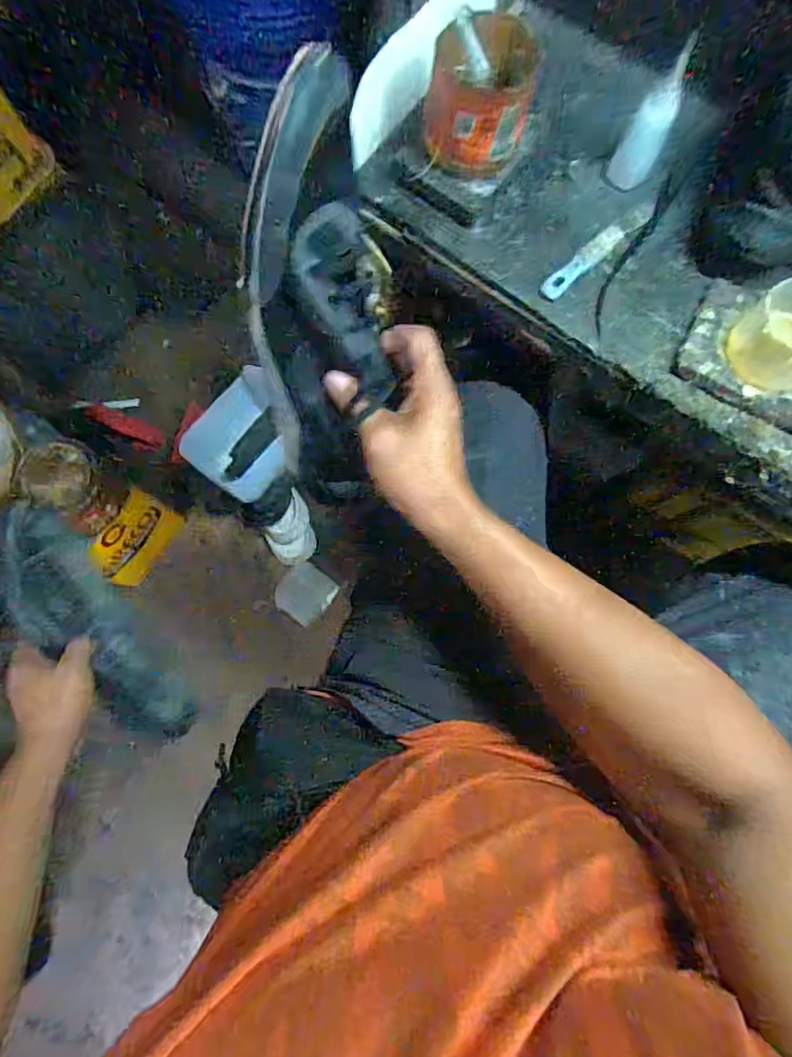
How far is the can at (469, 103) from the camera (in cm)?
42.9
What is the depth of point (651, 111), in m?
0.433
